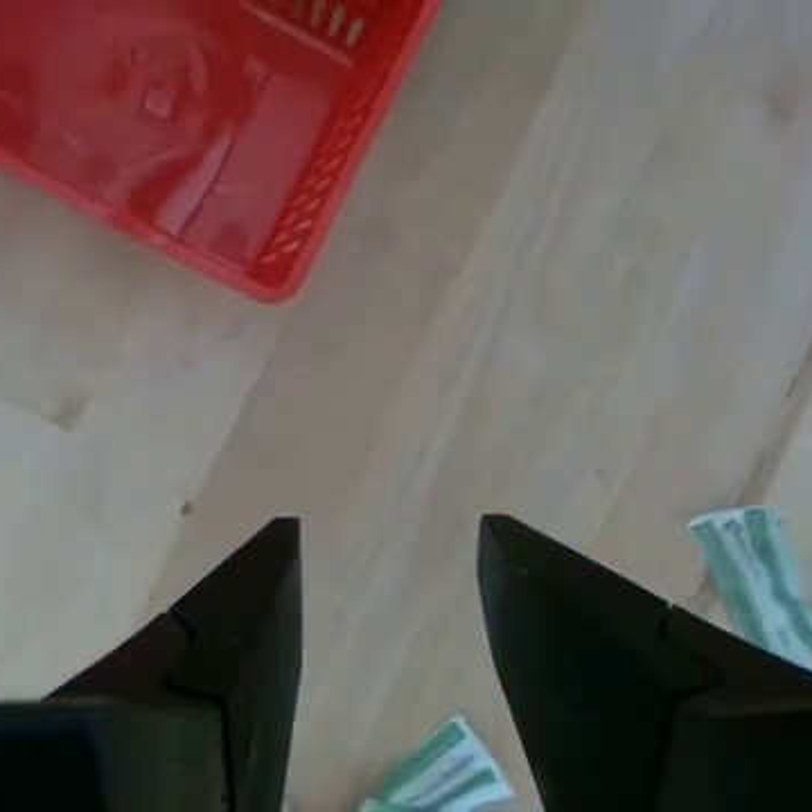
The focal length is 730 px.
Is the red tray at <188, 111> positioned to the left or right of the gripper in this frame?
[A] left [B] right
[A] left
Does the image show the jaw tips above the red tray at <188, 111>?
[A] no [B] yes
[A] no
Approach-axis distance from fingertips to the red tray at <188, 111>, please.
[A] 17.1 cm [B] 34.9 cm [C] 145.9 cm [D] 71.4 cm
[A] 17.1 cm
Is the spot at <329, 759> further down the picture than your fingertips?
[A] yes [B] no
[A] yes
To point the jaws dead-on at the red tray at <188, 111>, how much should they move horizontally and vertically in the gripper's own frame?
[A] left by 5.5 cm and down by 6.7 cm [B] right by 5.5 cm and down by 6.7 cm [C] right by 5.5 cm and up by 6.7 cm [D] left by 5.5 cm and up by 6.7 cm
[D] left by 5.5 cm and up by 6.7 cm
